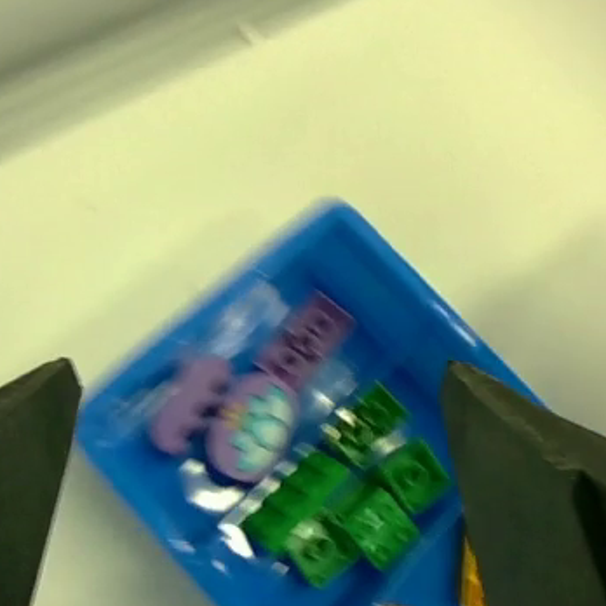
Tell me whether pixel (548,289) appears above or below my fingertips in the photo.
above
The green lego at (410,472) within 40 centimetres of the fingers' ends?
yep
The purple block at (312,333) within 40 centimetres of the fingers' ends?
yep
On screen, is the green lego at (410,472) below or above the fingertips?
below
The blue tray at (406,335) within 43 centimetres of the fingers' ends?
yep
